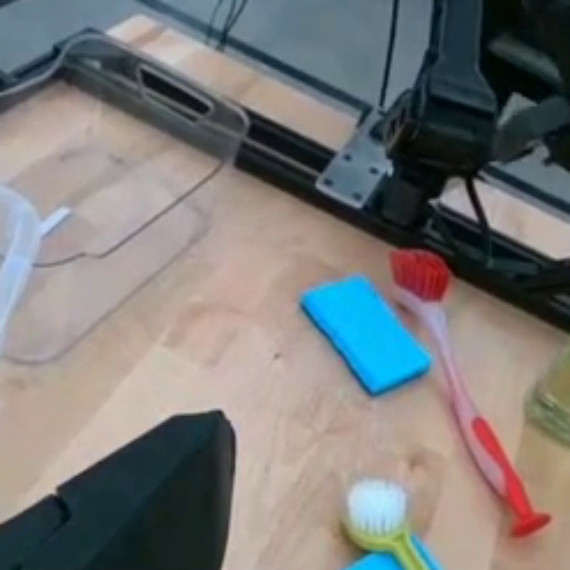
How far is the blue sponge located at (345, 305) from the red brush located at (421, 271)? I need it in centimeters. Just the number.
7.7
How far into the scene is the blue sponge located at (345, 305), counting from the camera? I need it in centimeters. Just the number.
62.0
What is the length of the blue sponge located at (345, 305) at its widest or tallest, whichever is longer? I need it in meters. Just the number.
0.107
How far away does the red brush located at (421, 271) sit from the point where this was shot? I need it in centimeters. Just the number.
64.6
